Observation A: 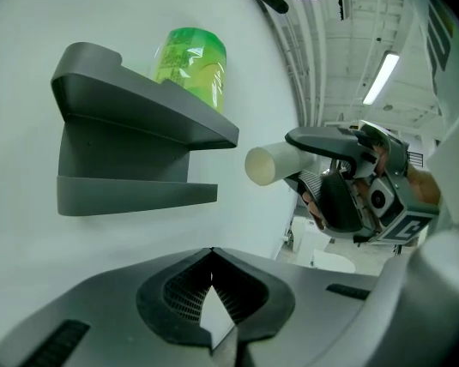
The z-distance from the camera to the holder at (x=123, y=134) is 0.113 meters.
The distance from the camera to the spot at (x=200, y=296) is 0.083 meters.
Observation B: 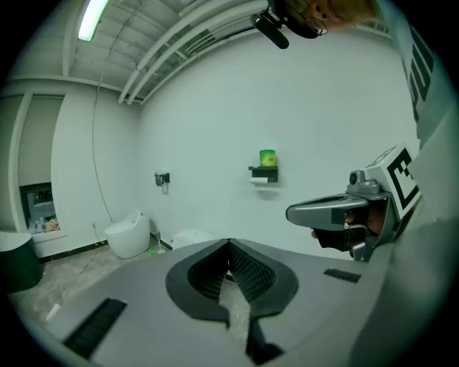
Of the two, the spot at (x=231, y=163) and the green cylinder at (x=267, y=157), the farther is the spot at (x=231, y=163).
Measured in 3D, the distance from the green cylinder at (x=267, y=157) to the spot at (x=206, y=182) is 0.561 meters.
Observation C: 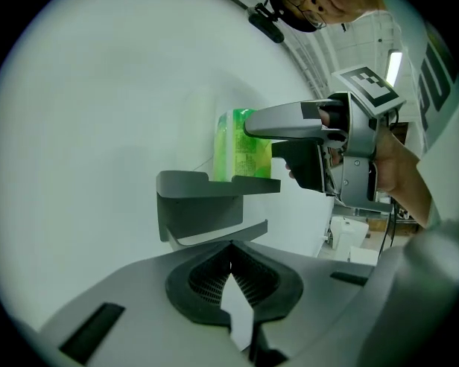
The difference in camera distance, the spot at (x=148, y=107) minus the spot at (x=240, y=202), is -0.111 meters.
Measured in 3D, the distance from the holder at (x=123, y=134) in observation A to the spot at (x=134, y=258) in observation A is 0.163 meters.
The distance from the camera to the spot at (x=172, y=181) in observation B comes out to 1.182 meters.
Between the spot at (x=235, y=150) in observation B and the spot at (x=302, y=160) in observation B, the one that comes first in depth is the spot at (x=302, y=160) in observation B.
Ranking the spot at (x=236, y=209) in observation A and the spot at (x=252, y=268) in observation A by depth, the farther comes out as the spot at (x=236, y=209) in observation A.
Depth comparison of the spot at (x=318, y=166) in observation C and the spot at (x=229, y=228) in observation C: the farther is the spot at (x=229, y=228) in observation C.
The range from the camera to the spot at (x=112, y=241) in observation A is 0.110 meters.
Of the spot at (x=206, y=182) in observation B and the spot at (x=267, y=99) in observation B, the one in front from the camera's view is the spot at (x=267, y=99) in observation B.
